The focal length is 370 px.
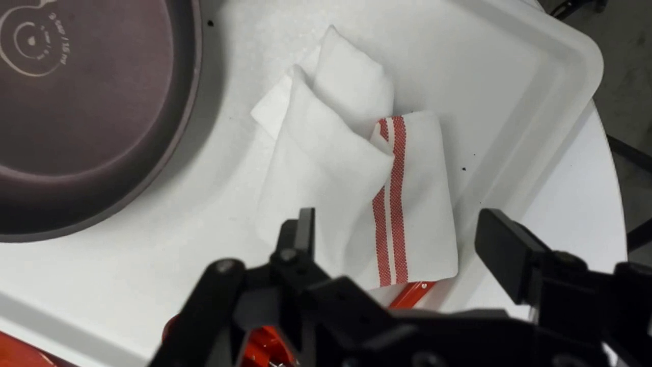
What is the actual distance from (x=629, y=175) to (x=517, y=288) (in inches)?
50.64

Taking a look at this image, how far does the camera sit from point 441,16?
304 millimetres

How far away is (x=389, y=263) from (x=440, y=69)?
0.167m

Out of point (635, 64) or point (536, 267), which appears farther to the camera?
point (635, 64)

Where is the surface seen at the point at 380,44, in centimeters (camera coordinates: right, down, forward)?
(4.4, -11.6, 30.8)

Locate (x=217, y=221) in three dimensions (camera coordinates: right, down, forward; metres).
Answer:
(-0.098, 0.033, 0.334)

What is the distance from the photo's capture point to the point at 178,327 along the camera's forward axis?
0.287 ft

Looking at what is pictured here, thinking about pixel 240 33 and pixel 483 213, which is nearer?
pixel 483 213

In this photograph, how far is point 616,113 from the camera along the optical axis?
3.515ft

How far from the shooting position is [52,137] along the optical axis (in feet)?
1.035

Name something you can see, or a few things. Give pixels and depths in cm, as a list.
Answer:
- red-handled utensil (413,294): 33.7 cm
- pan (102,102): 31.4 cm
- white towel (331,167): 25.2 cm
- white tray (580,55): 29.0 cm

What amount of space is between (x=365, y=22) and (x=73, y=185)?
280 mm

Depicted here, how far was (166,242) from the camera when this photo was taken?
33.7cm

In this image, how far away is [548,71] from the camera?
1.016 ft

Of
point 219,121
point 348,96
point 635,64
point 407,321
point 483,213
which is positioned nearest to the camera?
point 407,321

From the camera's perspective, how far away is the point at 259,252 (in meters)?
0.338

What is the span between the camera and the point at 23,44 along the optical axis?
1.001 ft

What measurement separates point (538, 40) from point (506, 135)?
3.05 inches
